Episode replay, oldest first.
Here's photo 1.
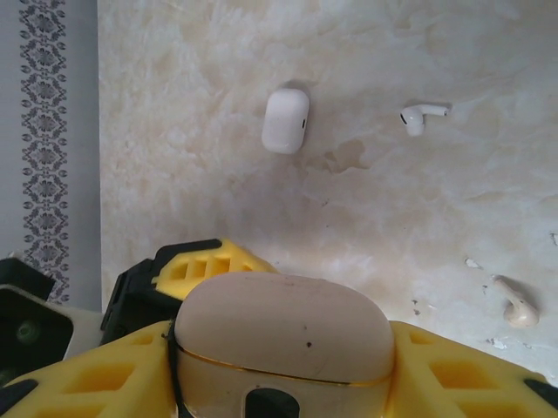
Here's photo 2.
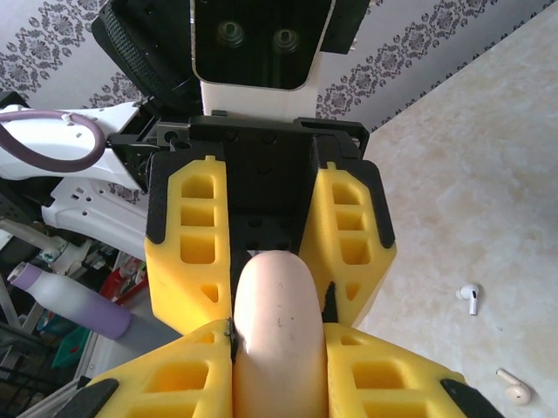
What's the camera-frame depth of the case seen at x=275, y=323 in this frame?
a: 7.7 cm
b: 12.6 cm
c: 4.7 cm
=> a
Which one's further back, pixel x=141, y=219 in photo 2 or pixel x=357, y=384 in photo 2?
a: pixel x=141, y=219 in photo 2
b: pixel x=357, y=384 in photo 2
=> a
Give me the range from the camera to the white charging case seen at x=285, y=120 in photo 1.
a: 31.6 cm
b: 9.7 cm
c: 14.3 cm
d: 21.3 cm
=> a
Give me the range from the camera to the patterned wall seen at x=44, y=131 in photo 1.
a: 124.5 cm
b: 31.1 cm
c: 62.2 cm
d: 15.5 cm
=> c
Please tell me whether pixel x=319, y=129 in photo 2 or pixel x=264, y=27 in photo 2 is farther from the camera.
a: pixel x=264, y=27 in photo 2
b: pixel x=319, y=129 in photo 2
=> b
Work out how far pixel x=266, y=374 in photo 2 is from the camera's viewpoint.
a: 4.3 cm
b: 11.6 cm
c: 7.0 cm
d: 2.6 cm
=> c
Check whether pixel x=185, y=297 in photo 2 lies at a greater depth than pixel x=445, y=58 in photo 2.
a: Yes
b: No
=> b
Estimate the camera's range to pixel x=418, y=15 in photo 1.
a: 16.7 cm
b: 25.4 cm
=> b
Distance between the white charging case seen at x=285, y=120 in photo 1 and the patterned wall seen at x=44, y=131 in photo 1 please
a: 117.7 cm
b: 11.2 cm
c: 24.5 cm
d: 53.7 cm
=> d
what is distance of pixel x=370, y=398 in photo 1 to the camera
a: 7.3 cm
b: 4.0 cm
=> a
